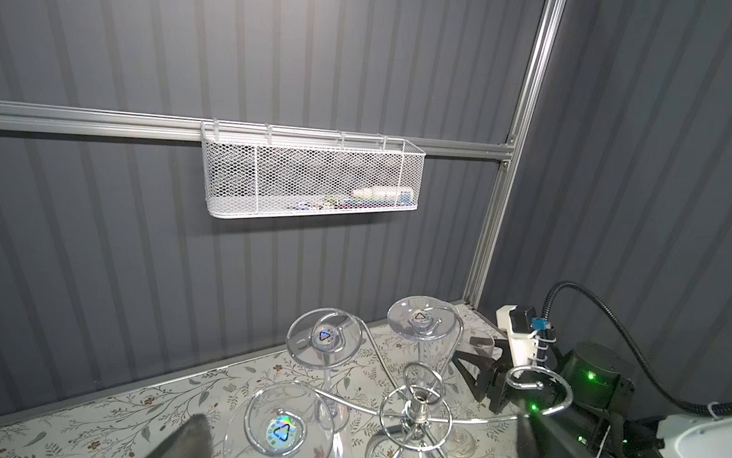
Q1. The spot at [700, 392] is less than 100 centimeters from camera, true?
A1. Yes.

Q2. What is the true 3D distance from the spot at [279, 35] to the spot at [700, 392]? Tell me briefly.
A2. It comes to 98.3 centimeters.

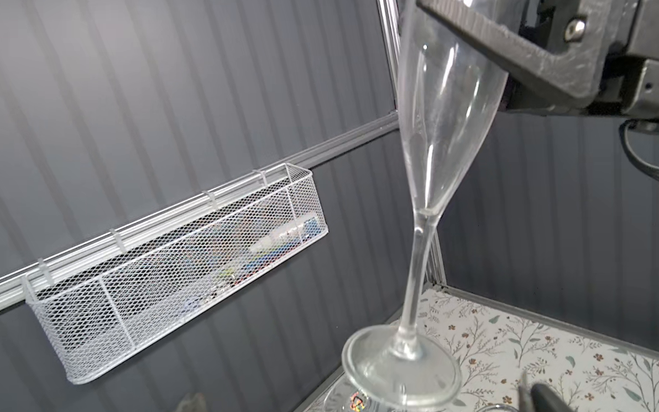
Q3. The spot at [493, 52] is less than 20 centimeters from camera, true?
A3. Yes.

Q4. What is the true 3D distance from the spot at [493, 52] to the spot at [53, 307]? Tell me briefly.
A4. It comes to 50.0 centimeters.

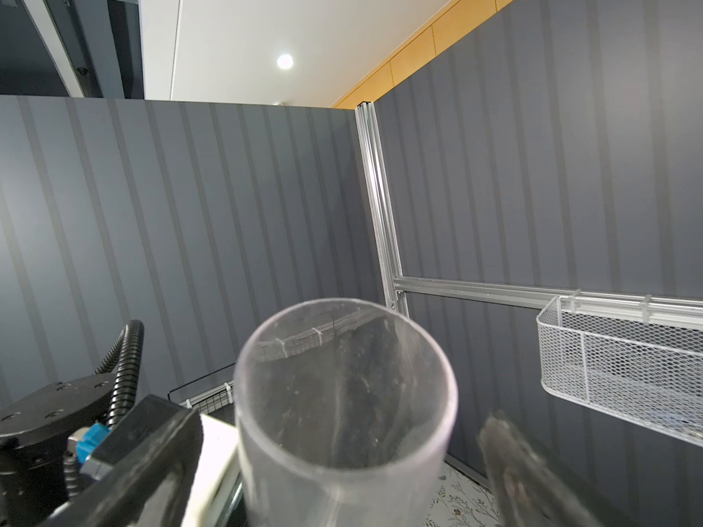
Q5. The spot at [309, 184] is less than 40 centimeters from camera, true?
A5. No.

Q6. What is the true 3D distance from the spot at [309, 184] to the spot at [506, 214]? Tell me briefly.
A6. It comes to 44.5 centimeters.

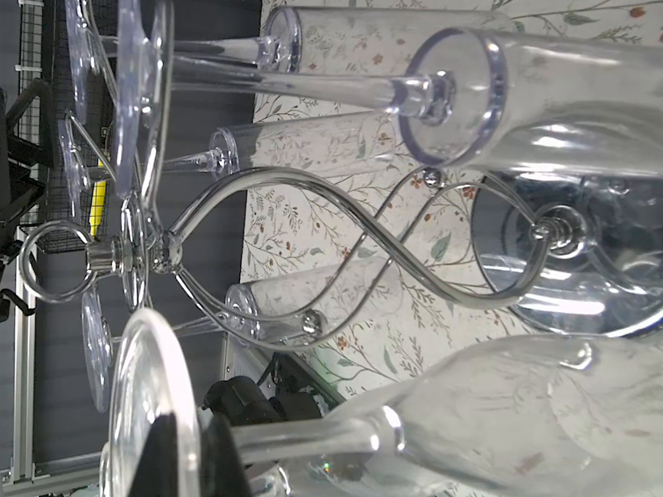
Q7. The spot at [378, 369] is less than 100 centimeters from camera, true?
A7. Yes.

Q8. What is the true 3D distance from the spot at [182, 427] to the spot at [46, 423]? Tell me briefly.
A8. It comes to 81.9 centimeters.

